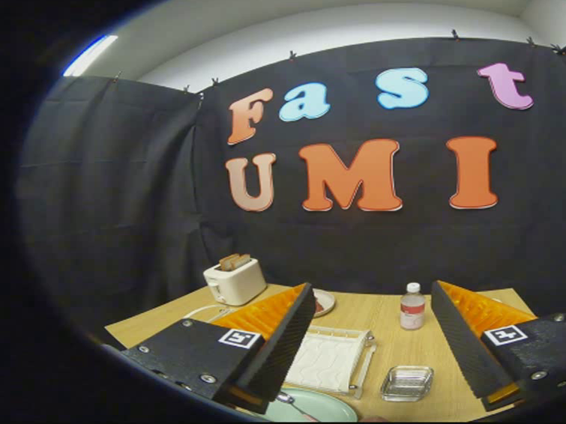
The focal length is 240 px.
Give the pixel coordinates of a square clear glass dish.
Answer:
[406,383]

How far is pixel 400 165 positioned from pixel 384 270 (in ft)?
1.082

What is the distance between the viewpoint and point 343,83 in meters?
0.681

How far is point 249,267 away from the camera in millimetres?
785

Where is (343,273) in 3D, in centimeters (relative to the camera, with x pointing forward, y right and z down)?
(75.3, 19.6, 20.3)

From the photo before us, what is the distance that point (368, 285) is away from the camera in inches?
28.03

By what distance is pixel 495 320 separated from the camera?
63 mm

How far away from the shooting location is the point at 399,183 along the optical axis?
626 millimetres

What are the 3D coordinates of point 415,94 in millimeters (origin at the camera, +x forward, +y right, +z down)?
(561, 364, -366)

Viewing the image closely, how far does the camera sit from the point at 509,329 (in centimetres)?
4.9

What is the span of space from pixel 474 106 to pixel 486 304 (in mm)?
692

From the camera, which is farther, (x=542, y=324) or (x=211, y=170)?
(x=211, y=170)

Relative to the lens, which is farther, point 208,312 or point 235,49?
point 235,49

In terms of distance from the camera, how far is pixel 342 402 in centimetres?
29.5

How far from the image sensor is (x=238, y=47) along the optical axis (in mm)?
1056

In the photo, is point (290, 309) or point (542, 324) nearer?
point (542, 324)

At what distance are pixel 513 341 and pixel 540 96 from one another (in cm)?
85.4

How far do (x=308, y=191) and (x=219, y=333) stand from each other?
28.37 inches
